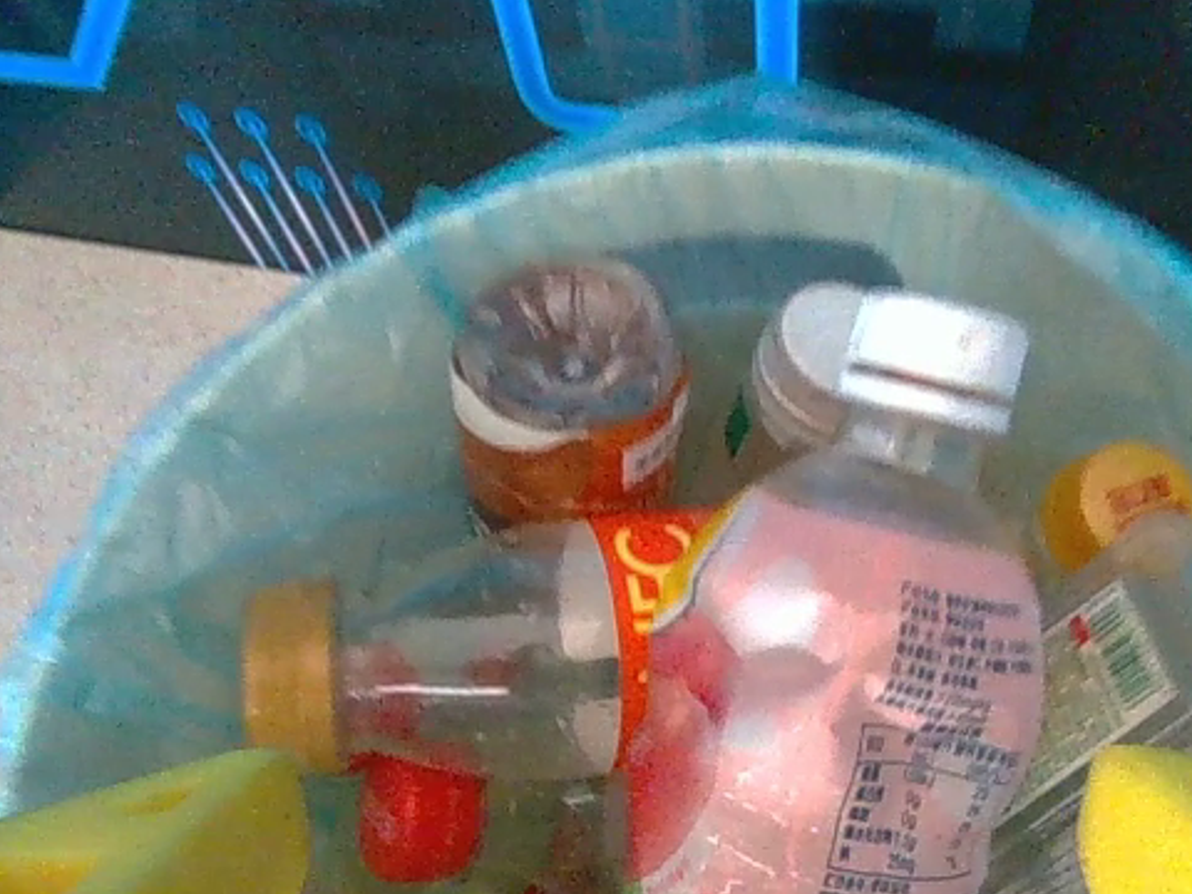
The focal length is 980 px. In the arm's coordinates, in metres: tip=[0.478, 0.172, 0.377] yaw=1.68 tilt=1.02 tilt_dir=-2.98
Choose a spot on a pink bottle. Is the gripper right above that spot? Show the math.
Pink bottle: pixel (848, 751)
Going straight down, the gripper lands at: (725, 886)
Offset right in the image ≈ 0.019 m
Offset up in the image ≈ 0.017 m
Image right, in the arm's axes = (cos(yaw), sin(yaw)) = (cos(1.68), sin(1.68)) = (-0.109, 0.994)
Image up, in the arm's axes = (-sin(yaw), cos(yaw)) = (-0.994, -0.109)
Move = offset right × image right + offset up × image up = 0.019 × (-0.109, 0.994) + 0.017 × (-0.994, -0.109) = (-0.019, 0.017) m
New position = tip + move = (0.478, 0.172) + (-0.019, 0.017) = (0.459, 0.189) m
Length of the move = √((-0.019)² + 0.017²) = 0.025 m
Lined up (within 0.02 m)? 0.025 ≥ 0.02, so no
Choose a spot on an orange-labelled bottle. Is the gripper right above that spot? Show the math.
Orange-labelled bottle: pixel (569, 413)
Going straight down, the gripper lands at: (725, 886)
Offset right in the image ≈ -0.033 m
Offset up in the image ≈ 0.100 m
Image right, in the arm's axes = (cos(yaw), sin(yaw)) = (cos(1.68), sin(1.68)) = (-0.109, 0.994)
Image up, in the arm's axes = (-sin(yaw), cos(yaw)) = (-0.994, -0.109)
Move = offset right × image right + offset up × image up = -0.033 × (-0.109, 0.994) + 0.100 × (-0.994, -0.109) = (-0.096, -0.044) m
New position = tip + move = (0.478, 0.172) + (-0.096, -0.044) = (0.382, 0.128) m
Length of the move = √((-0.096)² + (-0.044)²) = 0.106 m
Lined up (within 0.02 m)? 0.106 ≥ 0.02, so no
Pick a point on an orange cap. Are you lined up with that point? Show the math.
Orange cap: pixel (291, 674)
Going straight down, the gripper lands at: (725, 886)
Offset right in the image ≈ -0.085 m
Offset up in the image ≈ 0.042 m
Image right, in the arm's axes = (cos(yaw), sin(yaw)) = (cos(1.68), sin(1.68)) = (-0.109, 0.994)
Image up, in the arm's axes = (-sin(yaw), cos(yaw)) = (-0.994, -0.109)
Move = offset right × image right + offset up × image up = -0.085 × (-0.109, 0.994) + 0.042 × (-0.994, -0.109) = (-0.032, -0.089) m
New position = tip + move = (0.478, 0.172) + (-0.032, -0.089) = (0.446, 0.083) m
Length of the move = √((-0.032)² + (-0.089)²) = 0.095 m
Lined up (within 0.02 m)? 0.095 ≥ 0.02, so no
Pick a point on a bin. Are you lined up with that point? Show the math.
Bin: pixel (204, 475)
Going straight down, the gripper lands at: (725, 886)
Offset right in the image ≈ -0.111 m
Offset up in the image ≈ 0.084 m
Image right, in the arm's axes = (cos(yaw), sin(yaw)) = (cos(1.68), sin(1.68)) = (-0.109, 0.994)
Image up, in the arm's axes = (-sin(yaw), cos(yaw)) = (-0.994, -0.109)
Move = offset right × image right + offset up × image up = -0.111 × (-0.109, 0.994) + 0.084 × (-0.994, -0.109) = (-0.071, -0.119) m
New position = tip + move = (0.478, 0.172) + (-0.071, -0.119) = (0.407, 0.053) m
Length of the move = √((-0.071)² + (-0.119)²) = 0.139 m
Lined up (within 0.02 m)? 0.139 ≥ 0.02, so no
